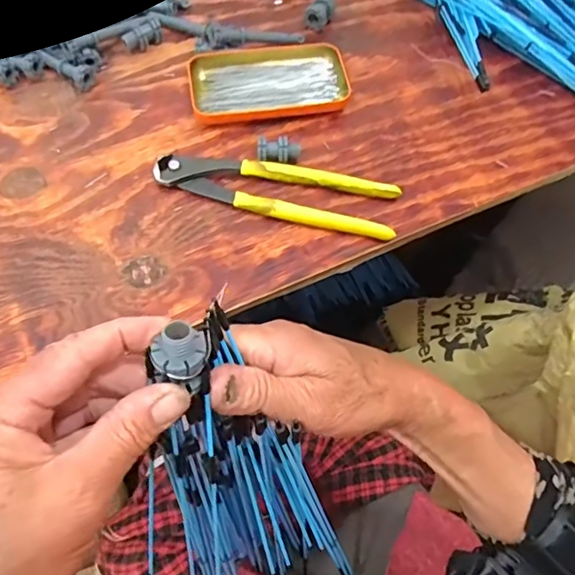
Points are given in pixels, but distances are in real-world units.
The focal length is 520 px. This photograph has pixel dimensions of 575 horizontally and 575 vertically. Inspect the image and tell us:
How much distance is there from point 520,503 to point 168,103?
0.430m

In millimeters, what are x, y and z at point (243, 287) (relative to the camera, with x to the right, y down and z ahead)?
(-34, 0, 405)

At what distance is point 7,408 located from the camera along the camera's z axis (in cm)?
19.6

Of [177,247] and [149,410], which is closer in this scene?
[149,410]

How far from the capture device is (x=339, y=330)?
3.355 feet

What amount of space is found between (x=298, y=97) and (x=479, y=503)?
1.204ft

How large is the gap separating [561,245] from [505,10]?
0.625 metres

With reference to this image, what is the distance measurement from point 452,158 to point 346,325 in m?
0.586

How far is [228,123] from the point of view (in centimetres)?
47.5

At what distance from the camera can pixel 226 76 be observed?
19.63 inches

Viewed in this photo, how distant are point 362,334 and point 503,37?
0.605m

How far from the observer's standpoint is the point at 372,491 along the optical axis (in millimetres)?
520

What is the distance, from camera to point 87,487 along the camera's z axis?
0.642 feet

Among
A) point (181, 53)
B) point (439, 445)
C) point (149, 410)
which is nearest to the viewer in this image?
point (149, 410)

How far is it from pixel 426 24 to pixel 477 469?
0.466 meters

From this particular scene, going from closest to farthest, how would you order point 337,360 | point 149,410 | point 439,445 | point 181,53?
point 149,410
point 337,360
point 439,445
point 181,53

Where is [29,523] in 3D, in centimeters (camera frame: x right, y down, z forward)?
(-9.1, 8.3, 18.2)

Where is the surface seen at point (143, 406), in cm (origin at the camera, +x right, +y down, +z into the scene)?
(-6.2, 5.1, 22.2)

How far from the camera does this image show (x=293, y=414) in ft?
0.853

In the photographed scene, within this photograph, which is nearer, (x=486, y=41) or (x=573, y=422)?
(x=573, y=422)

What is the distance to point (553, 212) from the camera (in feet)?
3.309

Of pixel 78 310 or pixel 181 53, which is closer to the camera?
pixel 78 310

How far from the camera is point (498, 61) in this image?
535 millimetres
